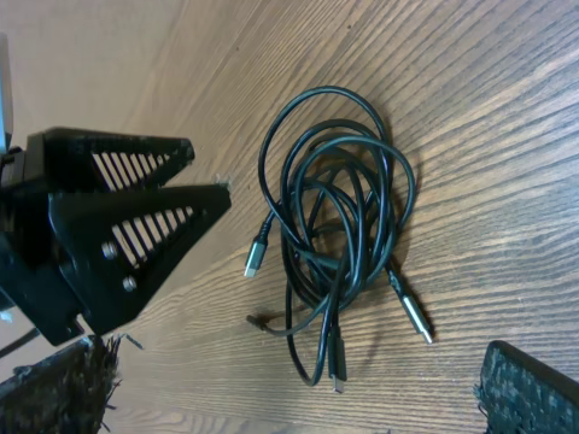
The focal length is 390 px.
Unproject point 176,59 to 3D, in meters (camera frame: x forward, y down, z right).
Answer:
(0.562, -0.225, -0.161)

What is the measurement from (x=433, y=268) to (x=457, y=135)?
0.244 ft

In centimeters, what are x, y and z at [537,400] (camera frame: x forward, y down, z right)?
(7.2, 3.5, 4.7)

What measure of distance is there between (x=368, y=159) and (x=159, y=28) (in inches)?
19.02

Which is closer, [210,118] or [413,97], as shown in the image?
[413,97]

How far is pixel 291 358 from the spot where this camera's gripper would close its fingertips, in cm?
24.8

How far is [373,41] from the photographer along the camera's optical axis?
25.7 centimetres

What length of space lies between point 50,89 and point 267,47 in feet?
1.644

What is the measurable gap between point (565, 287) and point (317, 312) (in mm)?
138

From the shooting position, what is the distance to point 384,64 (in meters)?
0.249

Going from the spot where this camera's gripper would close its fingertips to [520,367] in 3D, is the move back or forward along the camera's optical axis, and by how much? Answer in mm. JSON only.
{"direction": "back", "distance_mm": 17}

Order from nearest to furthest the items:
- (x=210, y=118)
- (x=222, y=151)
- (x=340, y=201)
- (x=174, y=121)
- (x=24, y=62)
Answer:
(x=340, y=201)
(x=222, y=151)
(x=210, y=118)
(x=174, y=121)
(x=24, y=62)

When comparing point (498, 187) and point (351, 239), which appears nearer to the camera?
point (498, 187)

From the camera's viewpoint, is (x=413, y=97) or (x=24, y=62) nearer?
(x=413, y=97)

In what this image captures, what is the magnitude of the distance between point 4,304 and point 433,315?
0.217 meters

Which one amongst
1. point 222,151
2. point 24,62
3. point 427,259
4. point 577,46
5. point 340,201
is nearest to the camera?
point 577,46

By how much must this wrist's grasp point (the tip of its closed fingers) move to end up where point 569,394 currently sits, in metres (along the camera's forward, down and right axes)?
(-0.030, -0.004, 0.045)

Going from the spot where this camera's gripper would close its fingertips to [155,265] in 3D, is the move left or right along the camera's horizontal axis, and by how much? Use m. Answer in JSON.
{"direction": "left", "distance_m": 0.067}

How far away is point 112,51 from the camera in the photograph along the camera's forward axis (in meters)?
0.621

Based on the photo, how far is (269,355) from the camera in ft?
1.160

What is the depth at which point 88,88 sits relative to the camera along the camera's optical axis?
0.688 metres

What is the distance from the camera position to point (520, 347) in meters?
0.180

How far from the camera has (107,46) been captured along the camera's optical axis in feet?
1.996

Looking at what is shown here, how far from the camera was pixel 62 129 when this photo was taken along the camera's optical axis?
232mm

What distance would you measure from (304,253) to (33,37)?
0.563 metres

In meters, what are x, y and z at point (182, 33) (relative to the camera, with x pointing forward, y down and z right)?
(0.546, -0.256, -0.148)

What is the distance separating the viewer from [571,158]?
164 mm
